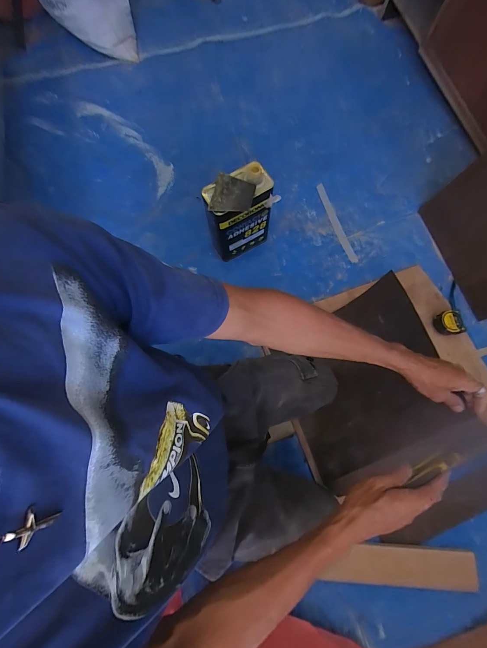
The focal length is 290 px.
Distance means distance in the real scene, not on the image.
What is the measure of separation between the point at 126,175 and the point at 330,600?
1.37 meters

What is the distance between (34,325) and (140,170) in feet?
3.38

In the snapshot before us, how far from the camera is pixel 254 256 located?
0.90 m

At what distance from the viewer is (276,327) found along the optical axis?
0.36m

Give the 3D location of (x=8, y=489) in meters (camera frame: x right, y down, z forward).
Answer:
(-0.121, 0.085, 0.146)

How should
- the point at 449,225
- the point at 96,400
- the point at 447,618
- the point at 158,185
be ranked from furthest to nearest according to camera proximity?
the point at 158,185
the point at 449,225
the point at 447,618
the point at 96,400

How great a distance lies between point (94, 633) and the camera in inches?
7.69

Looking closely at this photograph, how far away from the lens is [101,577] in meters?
0.21

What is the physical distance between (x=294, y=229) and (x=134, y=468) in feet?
2.83

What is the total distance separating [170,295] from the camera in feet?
0.83

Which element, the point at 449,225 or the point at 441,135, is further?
the point at 441,135

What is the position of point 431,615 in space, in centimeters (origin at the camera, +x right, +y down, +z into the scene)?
(41.7, 64.8, 63.7)

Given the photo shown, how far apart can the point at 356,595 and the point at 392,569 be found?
10.3 centimetres

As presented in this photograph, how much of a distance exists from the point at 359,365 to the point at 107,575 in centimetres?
62.2

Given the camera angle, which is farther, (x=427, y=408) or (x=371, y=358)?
(x=427, y=408)

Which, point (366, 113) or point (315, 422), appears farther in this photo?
point (366, 113)

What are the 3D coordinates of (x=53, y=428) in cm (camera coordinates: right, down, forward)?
(-11.0, 6.0, 16.5)

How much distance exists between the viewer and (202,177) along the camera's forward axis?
986 millimetres

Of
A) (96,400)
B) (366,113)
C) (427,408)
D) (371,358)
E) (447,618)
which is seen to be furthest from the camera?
(366,113)

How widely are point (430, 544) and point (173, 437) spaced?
0.79 m

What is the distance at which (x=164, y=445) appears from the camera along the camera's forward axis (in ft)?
0.86

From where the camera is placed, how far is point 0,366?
0.15 m

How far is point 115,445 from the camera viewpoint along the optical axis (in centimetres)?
20.3
